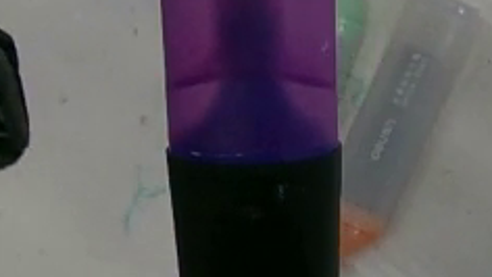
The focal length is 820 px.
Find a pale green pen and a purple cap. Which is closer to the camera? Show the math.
Pale green pen: at (359, 1), depth ≈ 26.9 cm
Purple cap: at (247, 1), depth ≈ 11.4 cm
Compare the depths: 11.4 < 26.9
Closer: purple cap
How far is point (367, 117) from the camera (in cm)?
26.5
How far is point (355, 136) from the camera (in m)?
0.27
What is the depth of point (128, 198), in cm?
31.2
